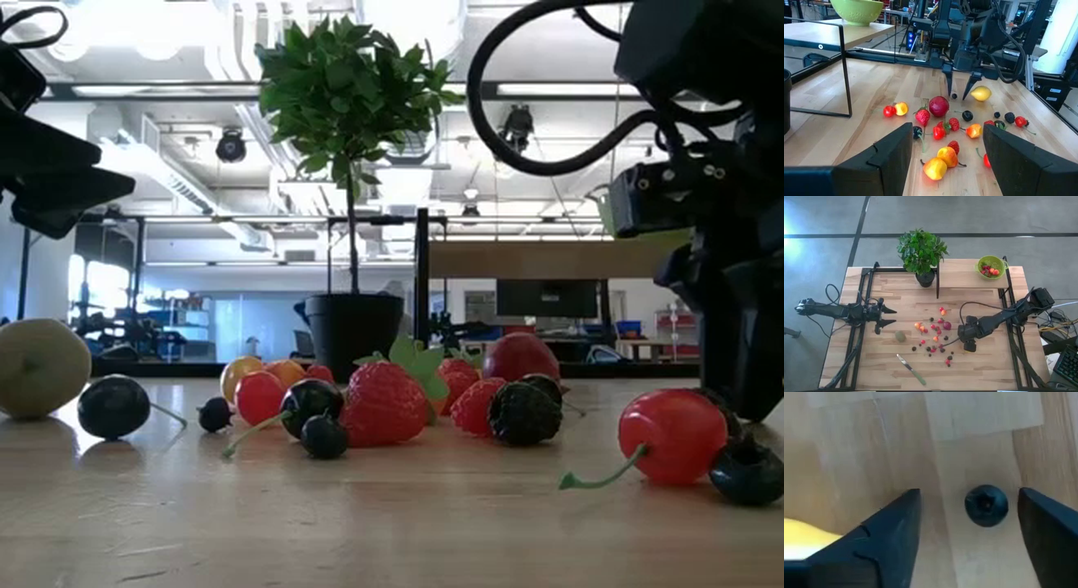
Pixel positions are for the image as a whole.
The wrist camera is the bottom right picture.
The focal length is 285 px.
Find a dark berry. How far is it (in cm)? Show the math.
Pixel: (986, 506)
Opposite edges: (964, 505), (1007, 505)
Span in pixels = 1007 - 964 = 43 px
True span: about 1.7 cm
Distance = focal length * true span / span in pixels = 285 * 1.7 / 43 = 11.3 cm
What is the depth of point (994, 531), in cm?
11.2
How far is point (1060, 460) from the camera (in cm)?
11.0
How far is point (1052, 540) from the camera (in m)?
0.079
